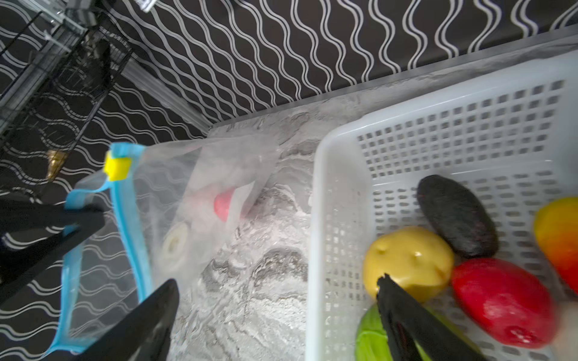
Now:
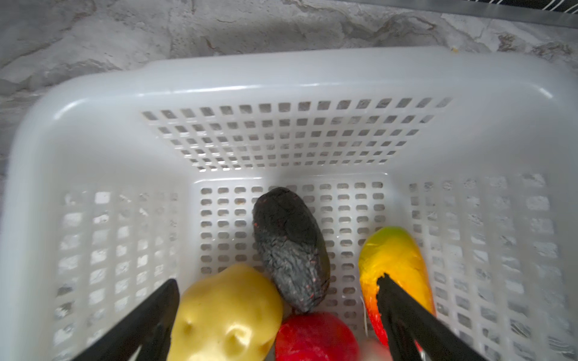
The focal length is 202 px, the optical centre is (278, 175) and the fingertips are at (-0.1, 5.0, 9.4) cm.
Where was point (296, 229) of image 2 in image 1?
[454, 191]
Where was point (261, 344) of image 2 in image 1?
[438, 268]
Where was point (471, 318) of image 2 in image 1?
out of view
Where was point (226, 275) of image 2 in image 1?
[403, 228]
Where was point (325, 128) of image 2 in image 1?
[477, 124]
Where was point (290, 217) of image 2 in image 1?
[447, 186]
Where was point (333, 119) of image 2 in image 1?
[482, 115]
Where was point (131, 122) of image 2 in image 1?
[351, 143]
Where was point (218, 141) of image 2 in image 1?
[390, 150]
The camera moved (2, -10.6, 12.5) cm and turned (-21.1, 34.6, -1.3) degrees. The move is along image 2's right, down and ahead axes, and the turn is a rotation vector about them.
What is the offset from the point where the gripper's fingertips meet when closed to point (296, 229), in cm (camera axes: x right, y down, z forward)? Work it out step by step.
In image 1: (454, 191)
Lens distortion: small
Corrected for the turn = (454, 191) rotated by (21.1, -34.6, 1.3) degrees = (303, 120)
Disparity in y = 120 - 229 = -109 px
Pixels from centre = 120 - 175 = -55 px
Depth = (focal length * move down - pixels from centre * move ahead) / disparity = (202 * (-10.6) - (-55) * 12.5) / (-109) = (-2141.2 - (-687.5)) / (-109) = -1453.7 / (-109) = 13.3 cm
Right of the camera ~ 1.2 cm
Down from the camera ~ 3.4 cm
From the fingertips = (right, down, depth) - fingertips = (1.2, 3.4, 13.3) - (-0.1, 5.0, 9.4) = (1.3, -1.6, 3.9) cm
Is that point where the fingertips would close? no
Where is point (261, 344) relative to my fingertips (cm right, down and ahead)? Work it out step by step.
In image 1: (438, 268)
Lens distortion: small
Corrected for the turn = (438, 268) rotated by (21.1, -34.6, 1.3) degrees = (285, 178)
Disparity in y = 178 - 344 = -166 px
Pixels from centre = 178 - 175 = 3 px
Depth = (focal length * move down - pixels from centre * move ahead) / disparity = (202 * (-10.6) - 3 * 12.5) / (-166) = (-2141.2 - 37.5) / (-166) = -2178.7 / (-166) = 13.1 cm
Right of the camera ~ -1.1 cm
Down from the camera ~ 10.3 cm
From the fingertips = (right, down, depth) - fingertips = (-1.1, 10.3, 13.1) - (-0.1, 5.0, 9.4) = (-1.0, 5.3, 3.7) cm
Is that point where the fingertips would close? no
